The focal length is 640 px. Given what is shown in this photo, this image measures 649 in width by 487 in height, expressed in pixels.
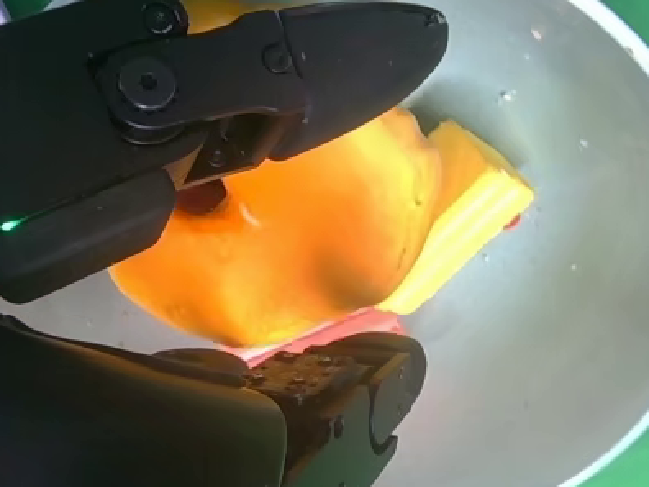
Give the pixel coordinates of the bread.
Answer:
[292, 240]

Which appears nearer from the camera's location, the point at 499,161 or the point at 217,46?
the point at 217,46

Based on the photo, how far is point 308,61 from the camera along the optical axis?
0.091m

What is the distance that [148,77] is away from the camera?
7.6 centimetres

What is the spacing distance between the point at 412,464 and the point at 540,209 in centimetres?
10.4

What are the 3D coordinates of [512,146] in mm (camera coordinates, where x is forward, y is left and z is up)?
(220, -64, 33)

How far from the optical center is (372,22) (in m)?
0.098

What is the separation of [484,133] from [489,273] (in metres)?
0.057

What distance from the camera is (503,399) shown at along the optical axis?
234 mm

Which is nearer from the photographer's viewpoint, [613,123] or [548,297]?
[613,123]

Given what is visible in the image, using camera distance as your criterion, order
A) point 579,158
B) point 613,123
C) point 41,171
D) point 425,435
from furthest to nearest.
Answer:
point 425,435, point 579,158, point 613,123, point 41,171

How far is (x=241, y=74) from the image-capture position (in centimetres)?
8.4

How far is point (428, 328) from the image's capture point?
0.260 metres

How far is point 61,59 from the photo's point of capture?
75mm

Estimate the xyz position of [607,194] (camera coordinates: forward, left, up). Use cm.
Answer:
(19.9, -8.7, 1.5)

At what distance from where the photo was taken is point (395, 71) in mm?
102

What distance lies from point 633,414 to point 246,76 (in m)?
0.163
